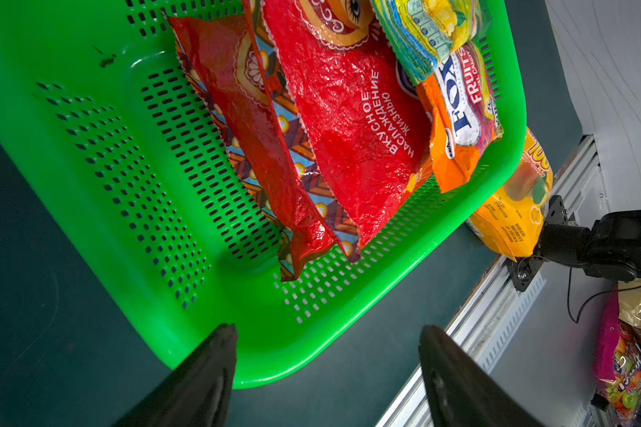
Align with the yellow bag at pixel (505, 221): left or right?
Right.
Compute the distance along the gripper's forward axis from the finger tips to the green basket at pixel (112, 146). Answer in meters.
0.09 m.
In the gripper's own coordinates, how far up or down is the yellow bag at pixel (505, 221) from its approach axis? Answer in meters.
Down by 0.07 m.
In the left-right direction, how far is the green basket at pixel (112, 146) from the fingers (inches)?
Left by 5 in.
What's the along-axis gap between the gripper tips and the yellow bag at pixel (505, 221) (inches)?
8 in.
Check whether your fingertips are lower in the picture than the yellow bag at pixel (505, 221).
Yes.
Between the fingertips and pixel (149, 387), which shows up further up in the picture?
The fingertips.
